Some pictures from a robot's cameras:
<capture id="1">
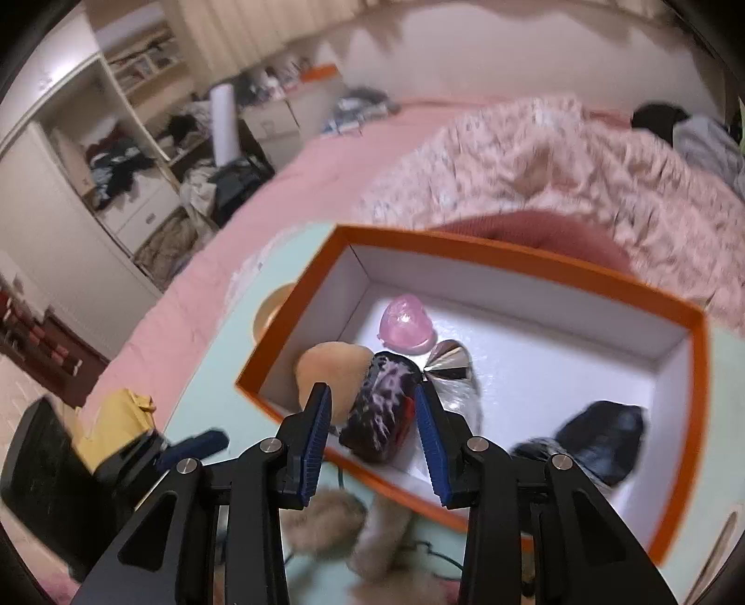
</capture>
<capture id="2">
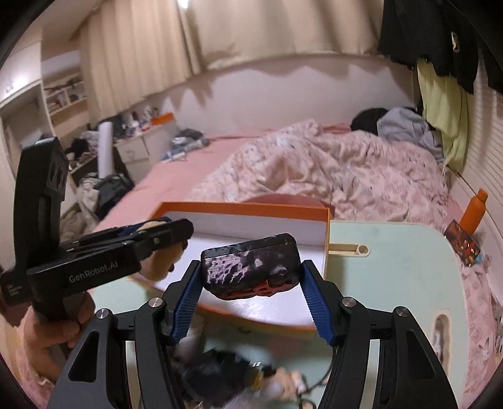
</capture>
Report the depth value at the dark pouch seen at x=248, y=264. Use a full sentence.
The z-distance from the camera to the dark pouch seen at x=248, y=264 is 102 mm.

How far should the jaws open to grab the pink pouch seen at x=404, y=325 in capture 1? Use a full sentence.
The width of the pink pouch seen at x=404, y=325 in capture 1 is 39 mm.

